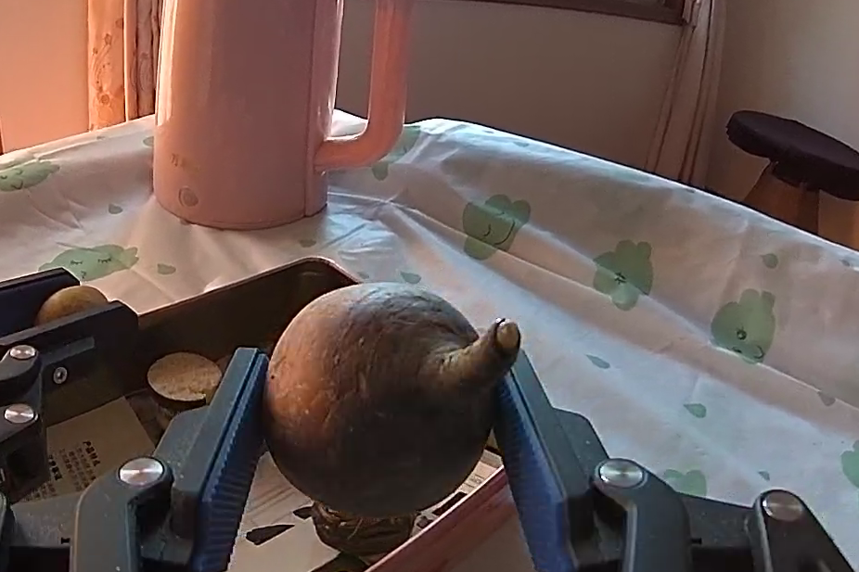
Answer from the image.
Q1. How wide is the large purple-brown round fruit at <381, 381>, so I know how far to open the claw?
A1. 43 millimetres

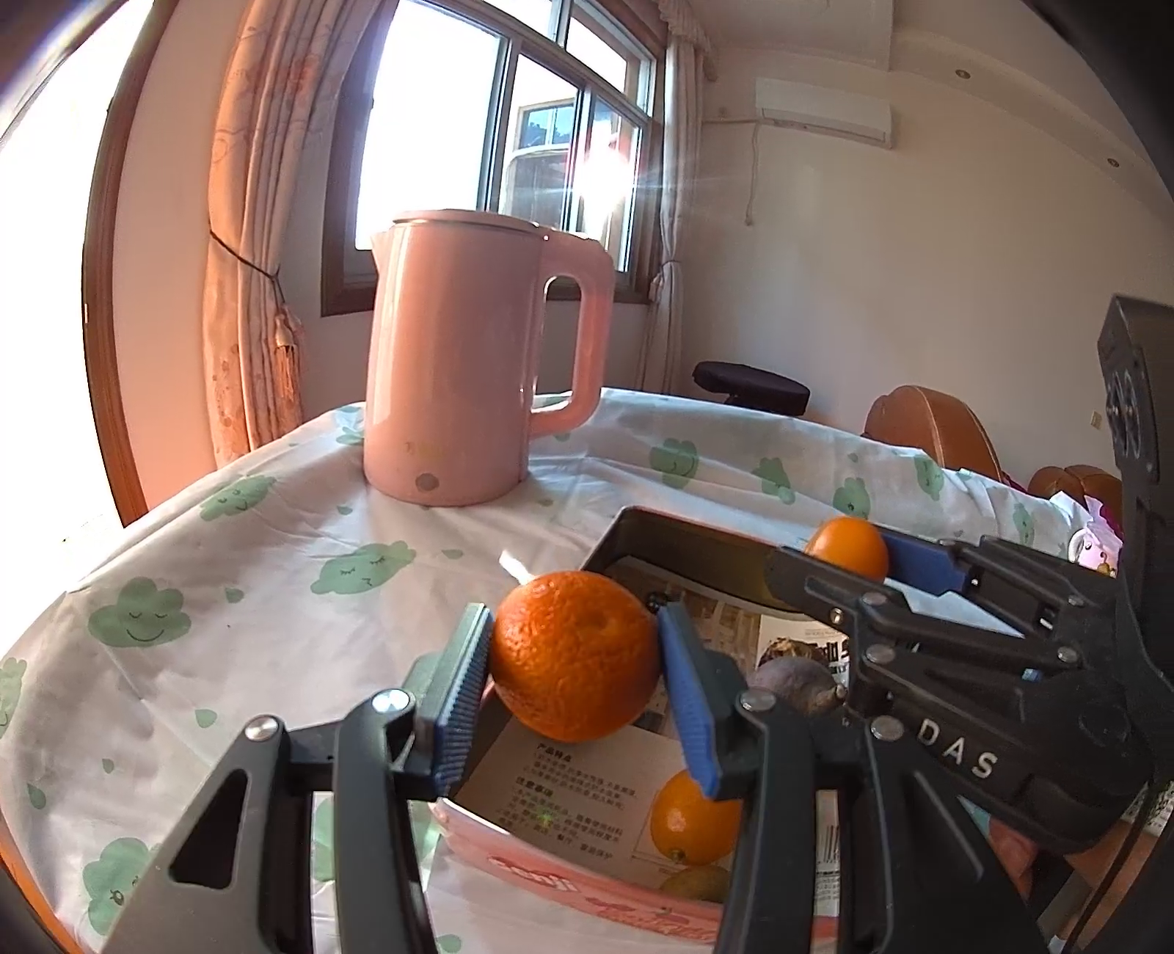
Q2. How wide is the small orange at <572, 647>, so I know how far to open the claw?
A2. 41 millimetres

